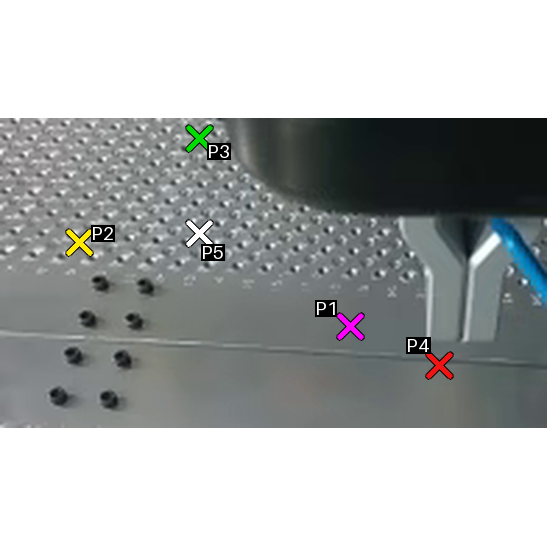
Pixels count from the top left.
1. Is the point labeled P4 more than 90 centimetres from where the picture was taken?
no
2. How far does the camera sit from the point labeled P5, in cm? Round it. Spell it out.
sixty-three centimetres
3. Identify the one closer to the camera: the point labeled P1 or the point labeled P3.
the point labeled P1
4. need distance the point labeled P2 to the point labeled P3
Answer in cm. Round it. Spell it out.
thirteen centimetres
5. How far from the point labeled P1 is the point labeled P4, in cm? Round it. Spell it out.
seven centimetres
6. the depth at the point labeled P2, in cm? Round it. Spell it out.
sixty-three centimetres
